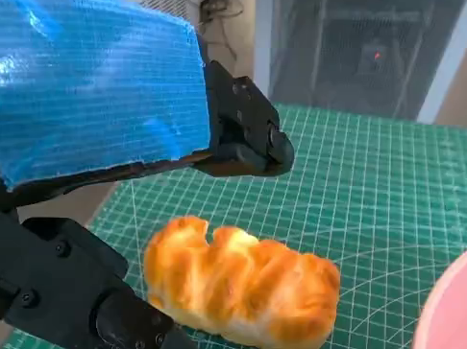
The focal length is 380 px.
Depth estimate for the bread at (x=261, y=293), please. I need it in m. 0.190 meters.
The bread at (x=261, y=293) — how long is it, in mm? 106 millimeters.
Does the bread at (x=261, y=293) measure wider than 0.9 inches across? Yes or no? Yes.
